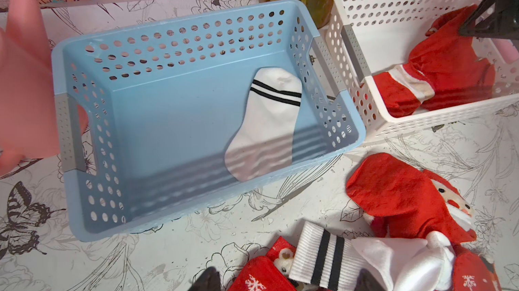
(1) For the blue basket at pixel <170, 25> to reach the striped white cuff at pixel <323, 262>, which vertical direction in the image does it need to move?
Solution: Down
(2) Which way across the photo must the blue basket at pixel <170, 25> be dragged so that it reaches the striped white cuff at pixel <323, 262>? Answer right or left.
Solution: Right
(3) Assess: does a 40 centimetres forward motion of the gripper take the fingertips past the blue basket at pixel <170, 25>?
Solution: Yep
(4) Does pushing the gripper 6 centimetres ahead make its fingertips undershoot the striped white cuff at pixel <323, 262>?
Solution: Yep
